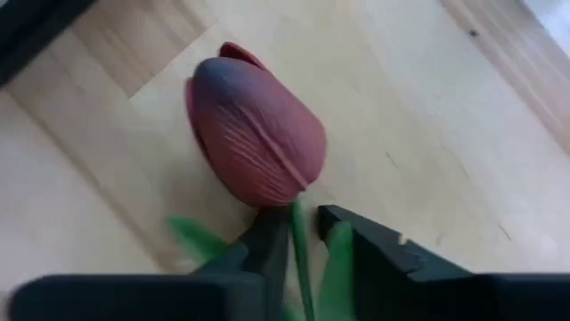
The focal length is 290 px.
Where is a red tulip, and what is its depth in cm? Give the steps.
Location: (256, 135)
Edges: (193, 74), (306, 187)
Size in the image = √((306 − 193)² + (187 − 74)²) = 160 px
Physical size ≈ 4.6 cm
Depth = focal length × physical size ÷ size in the image = 290 × 4.6 ÷ 160 = 8.3 cm
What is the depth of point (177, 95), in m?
0.102
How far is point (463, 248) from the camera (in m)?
0.102
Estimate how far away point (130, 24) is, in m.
0.100
